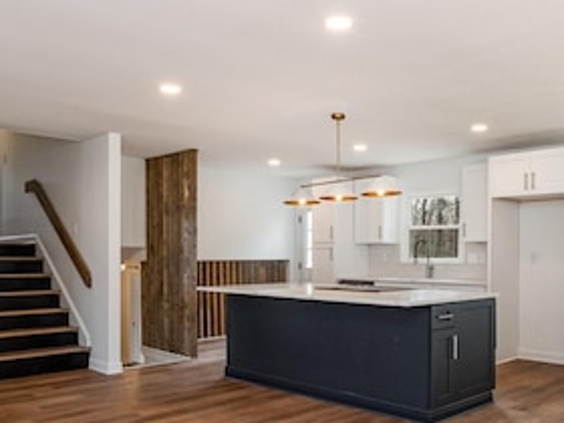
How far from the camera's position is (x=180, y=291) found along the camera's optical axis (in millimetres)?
7151

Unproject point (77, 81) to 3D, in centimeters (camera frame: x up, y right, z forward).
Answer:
(96, -151, 466)

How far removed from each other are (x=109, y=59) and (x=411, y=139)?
11.7 feet

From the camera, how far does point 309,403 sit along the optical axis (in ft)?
15.9

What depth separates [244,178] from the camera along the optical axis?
31.4 ft

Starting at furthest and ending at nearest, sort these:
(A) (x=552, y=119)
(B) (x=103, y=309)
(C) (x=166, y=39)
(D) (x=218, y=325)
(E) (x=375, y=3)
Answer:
(D) (x=218, y=325), (B) (x=103, y=309), (A) (x=552, y=119), (C) (x=166, y=39), (E) (x=375, y=3)

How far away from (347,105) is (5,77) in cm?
266

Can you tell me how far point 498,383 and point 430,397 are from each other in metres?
1.65

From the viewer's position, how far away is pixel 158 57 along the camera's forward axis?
404 centimetres

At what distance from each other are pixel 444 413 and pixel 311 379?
135 centimetres

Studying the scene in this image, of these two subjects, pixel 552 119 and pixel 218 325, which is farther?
pixel 218 325

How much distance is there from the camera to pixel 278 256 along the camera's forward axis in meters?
9.93

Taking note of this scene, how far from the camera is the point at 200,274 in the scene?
8964mm

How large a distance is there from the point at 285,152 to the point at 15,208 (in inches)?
176

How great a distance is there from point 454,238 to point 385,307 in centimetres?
338

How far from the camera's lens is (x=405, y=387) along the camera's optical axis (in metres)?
4.29

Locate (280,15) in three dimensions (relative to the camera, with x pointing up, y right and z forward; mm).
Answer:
(1059, 20, 3246)

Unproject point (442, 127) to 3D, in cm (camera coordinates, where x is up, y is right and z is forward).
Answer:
(86, 170, 585)

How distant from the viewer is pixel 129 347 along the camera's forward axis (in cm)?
829

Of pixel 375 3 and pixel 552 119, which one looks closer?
pixel 375 3

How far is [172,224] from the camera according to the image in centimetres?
741

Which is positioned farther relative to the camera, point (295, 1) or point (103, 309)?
point (103, 309)

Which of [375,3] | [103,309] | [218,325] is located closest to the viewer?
[375,3]
